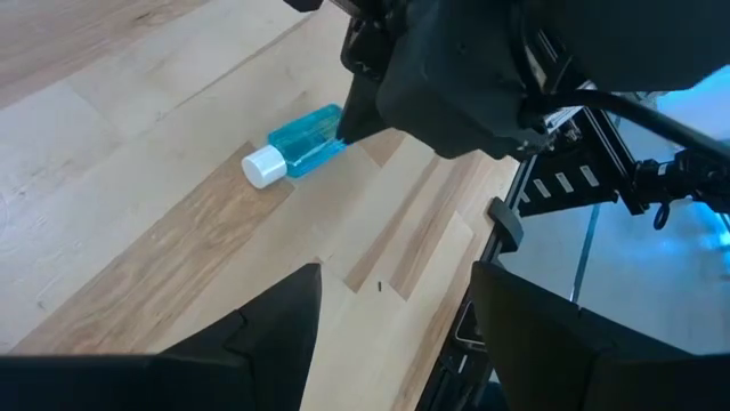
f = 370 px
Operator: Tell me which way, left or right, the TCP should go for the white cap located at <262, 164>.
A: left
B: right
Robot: A
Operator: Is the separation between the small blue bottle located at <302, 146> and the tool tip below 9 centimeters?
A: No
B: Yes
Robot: A
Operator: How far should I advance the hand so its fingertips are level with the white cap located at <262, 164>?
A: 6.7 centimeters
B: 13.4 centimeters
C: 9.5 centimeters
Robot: B
